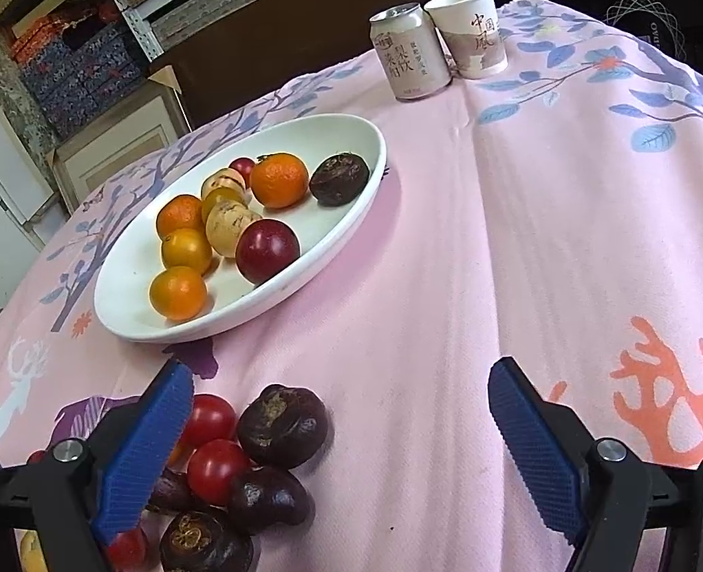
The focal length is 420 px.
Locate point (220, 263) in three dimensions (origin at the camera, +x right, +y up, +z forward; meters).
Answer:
(-0.097, 0.016, 0.304)

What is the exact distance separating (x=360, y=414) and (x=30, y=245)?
5.159 feet

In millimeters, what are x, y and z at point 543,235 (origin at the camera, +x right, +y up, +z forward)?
(99, 25, 202)

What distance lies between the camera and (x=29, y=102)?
3.916 feet

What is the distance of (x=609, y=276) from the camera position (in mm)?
166

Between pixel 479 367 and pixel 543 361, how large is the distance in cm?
2.8

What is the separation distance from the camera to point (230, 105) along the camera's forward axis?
1.146 metres

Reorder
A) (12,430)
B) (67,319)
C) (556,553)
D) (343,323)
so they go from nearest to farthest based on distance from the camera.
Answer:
(556,553) → (343,323) → (12,430) → (67,319)

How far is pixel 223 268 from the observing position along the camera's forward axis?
297mm

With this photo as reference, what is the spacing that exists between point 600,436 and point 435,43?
37.0 centimetres

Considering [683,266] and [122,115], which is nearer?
[683,266]

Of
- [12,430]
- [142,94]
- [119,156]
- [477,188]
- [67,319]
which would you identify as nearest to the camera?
[477,188]

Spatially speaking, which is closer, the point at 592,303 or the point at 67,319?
the point at 592,303

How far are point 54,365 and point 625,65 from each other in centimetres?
56.4

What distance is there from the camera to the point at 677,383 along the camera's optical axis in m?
0.122

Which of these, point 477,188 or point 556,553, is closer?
point 556,553

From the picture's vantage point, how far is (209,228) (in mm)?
280

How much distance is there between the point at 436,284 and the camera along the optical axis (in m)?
0.216

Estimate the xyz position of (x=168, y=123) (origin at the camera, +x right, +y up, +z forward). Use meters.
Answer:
(-0.562, 0.490, 1.147)

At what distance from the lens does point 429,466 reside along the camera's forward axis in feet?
0.495

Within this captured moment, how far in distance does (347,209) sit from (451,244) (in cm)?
8.5

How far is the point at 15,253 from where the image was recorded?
3.774 feet

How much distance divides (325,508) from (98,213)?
598 millimetres
